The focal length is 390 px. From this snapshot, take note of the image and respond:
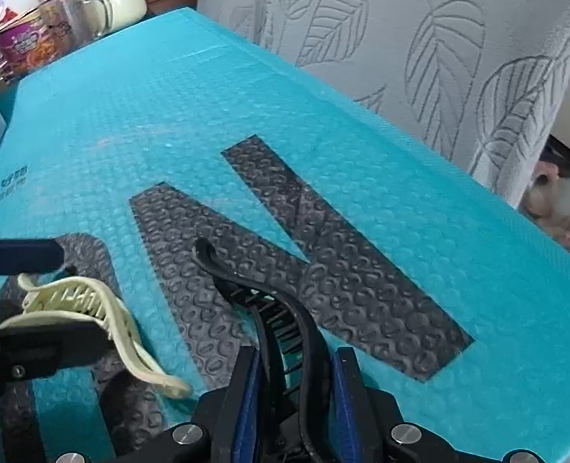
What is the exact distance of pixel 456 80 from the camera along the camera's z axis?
0.284 m

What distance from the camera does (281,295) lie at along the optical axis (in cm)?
13.3

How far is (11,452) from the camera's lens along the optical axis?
118 mm

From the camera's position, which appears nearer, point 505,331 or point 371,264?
point 505,331

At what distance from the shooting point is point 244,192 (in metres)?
0.199

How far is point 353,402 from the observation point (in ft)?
0.286

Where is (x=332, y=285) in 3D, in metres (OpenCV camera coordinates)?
(0.018, 0.021, 0.148)

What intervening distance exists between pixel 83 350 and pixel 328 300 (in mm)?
94

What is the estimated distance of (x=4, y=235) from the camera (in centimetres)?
21.7

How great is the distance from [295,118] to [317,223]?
89 millimetres

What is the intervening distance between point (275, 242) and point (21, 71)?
58.2 cm

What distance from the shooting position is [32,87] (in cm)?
39.8

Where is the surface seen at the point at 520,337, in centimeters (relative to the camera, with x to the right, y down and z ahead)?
(7.9, 3.5, 11.2)

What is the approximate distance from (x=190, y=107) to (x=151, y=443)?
245mm

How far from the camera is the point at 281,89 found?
0.259 m

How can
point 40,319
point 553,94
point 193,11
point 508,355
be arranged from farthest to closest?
point 193,11 → point 553,94 → point 40,319 → point 508,355

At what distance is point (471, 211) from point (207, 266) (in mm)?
114

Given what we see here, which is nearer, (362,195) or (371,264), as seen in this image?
(371,264)

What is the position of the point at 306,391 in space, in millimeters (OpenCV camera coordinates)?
(6, 46, 107)

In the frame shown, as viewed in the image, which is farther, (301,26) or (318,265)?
(301,26)

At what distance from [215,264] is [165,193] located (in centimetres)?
6.8

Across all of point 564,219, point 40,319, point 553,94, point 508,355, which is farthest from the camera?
point 564,219

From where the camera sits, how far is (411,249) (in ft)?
0.490
